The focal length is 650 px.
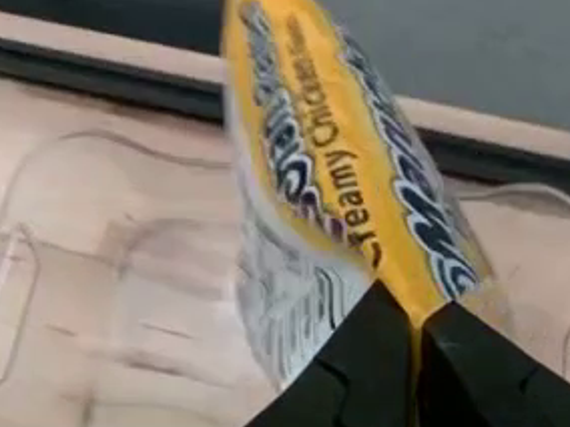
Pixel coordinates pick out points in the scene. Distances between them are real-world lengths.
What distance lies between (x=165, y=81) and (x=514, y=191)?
22.1 cm

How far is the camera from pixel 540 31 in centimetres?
133.6

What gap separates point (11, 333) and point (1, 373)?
22 mm

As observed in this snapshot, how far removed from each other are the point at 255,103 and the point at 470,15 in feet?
4.457

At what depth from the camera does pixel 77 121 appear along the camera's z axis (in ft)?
1.378

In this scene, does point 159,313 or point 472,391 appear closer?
point 472,391

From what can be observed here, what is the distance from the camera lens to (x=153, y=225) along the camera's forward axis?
1.295ft

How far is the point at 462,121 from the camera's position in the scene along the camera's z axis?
0.381m

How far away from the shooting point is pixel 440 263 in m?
0.100

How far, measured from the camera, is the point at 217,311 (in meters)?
0.376

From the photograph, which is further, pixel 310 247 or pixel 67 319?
pixel 67 319

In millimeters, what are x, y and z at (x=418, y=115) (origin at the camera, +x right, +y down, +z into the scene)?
(80, -59, 384)

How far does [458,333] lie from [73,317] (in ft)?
1.112

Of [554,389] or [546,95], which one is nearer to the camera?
[554,389]

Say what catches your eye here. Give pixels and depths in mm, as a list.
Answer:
- ramen packet (316, 163): 117 mm

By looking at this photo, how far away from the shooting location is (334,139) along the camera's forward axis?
0.118m

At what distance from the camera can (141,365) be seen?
373 mm

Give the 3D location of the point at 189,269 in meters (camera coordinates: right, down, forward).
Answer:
(-0.054, 0.032, 0.385)
